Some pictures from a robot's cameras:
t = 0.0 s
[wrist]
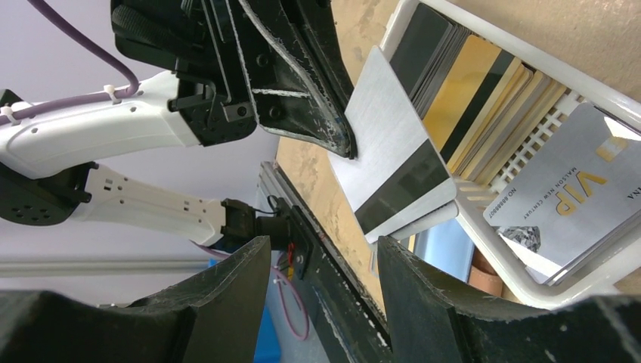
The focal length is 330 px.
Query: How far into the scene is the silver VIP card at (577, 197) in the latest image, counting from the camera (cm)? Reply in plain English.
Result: Approximately 16.4cm.
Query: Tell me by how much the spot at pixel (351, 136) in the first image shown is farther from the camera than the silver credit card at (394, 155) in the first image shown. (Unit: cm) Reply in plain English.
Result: Depth difference is 2.2cm.
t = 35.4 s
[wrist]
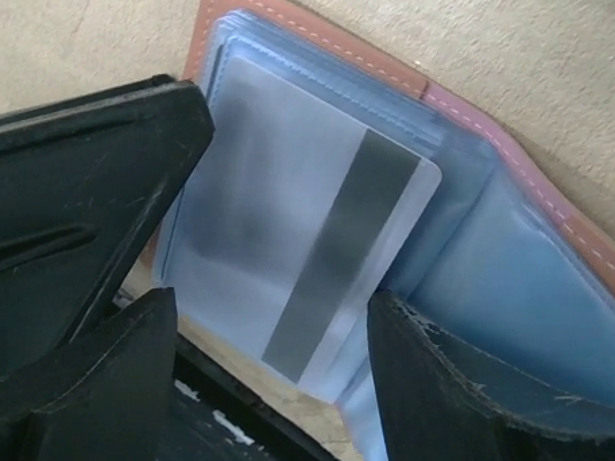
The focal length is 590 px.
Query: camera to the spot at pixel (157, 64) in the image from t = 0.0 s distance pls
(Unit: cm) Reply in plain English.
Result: It's about 25.9cm away.
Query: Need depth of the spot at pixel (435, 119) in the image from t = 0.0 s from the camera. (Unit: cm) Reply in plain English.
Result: It's roughly 26.3cm from the lens.
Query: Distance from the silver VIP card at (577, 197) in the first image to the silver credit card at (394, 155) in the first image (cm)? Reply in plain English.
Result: 11.5cm or so.
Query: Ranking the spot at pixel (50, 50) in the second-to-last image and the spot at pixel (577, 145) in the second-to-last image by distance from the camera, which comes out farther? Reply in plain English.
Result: The farther one is the spot at pixel (50, 50) in the second-to-last image.
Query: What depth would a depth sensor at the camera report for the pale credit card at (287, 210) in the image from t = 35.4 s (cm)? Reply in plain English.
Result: Looks like 14.5cm.
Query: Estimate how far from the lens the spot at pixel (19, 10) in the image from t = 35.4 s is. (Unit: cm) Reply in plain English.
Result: I'd estimate 18.4cm.
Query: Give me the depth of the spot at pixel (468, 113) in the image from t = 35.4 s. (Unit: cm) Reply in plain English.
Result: It's 12.7cm away.
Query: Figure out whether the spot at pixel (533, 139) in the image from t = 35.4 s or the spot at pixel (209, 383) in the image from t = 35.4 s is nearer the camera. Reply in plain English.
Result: The spot at pixel (533, 139) in the image from t = 35.4 s is in front.
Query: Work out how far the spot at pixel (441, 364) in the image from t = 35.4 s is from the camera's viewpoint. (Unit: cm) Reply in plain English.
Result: Depth: 9.4cm.
